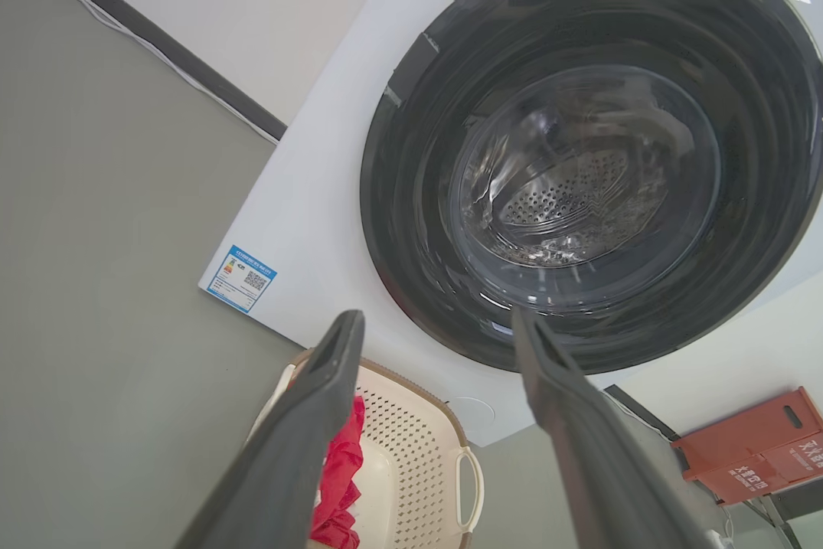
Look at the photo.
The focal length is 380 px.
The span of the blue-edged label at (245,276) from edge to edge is seven centimetres.
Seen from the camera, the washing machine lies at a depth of forty-four centimetres.
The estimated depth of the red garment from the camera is forty-six centimetres.
